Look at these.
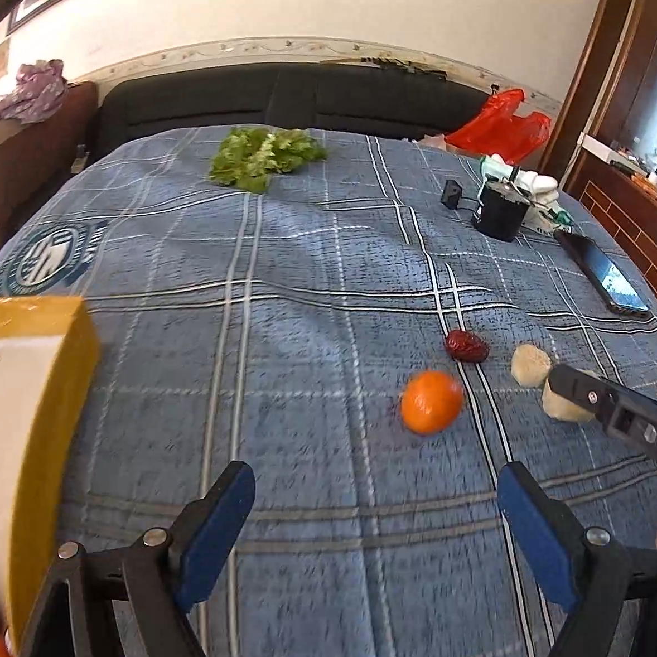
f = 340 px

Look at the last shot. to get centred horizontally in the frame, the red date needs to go left.
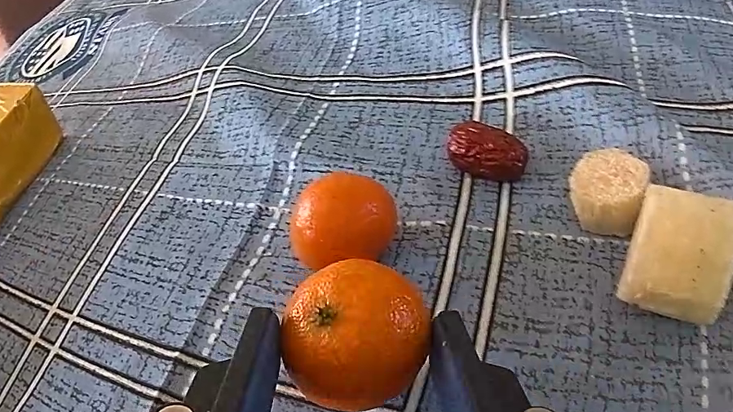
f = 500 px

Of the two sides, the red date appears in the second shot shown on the right.
